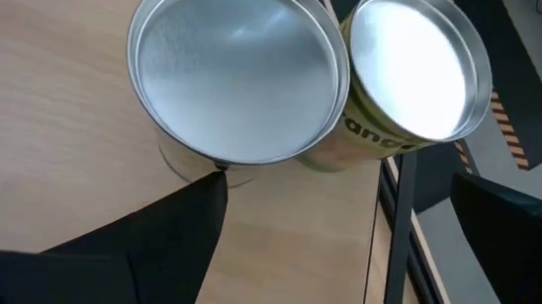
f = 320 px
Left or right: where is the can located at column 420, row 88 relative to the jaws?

right

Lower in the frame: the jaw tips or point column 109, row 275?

Point column 109, row 275.

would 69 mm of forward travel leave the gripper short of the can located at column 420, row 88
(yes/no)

No.

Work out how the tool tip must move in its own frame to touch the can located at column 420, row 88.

34 mm right / 24 mm up / 35 mm forward.

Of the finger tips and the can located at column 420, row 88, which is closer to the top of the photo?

The can located at column 420, row 88.

